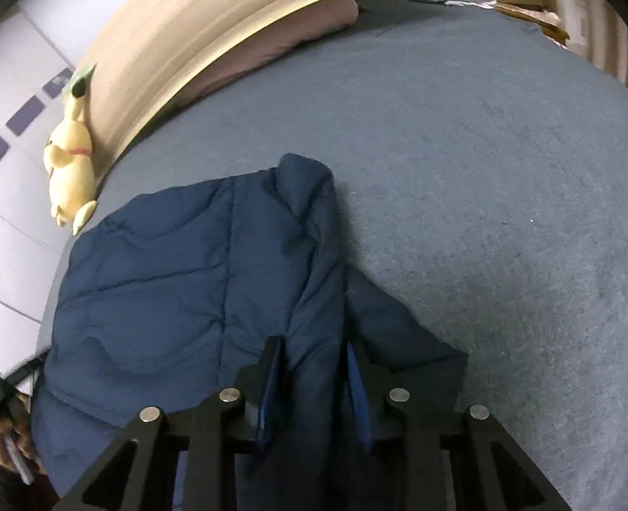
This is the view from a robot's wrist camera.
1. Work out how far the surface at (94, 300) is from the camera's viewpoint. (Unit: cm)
18.7
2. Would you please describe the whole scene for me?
A black two-jawed gripper is reaching toward a dark blue quilted fabric item on a grey cloth-covered surface. A small yellow plush toy is at the upper left beside a curved beige object, and pale tiles are visible at the left edge.
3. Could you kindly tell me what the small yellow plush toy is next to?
A curved beige object
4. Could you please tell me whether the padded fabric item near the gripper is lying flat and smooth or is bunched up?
It is bunched up, with a raised fold between the gripper's jaws.
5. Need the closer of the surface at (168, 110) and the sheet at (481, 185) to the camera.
sheet at (481, 185)
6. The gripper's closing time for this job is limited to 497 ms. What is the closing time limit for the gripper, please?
497 ms
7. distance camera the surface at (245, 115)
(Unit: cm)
33.9
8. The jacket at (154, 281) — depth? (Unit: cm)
17.3
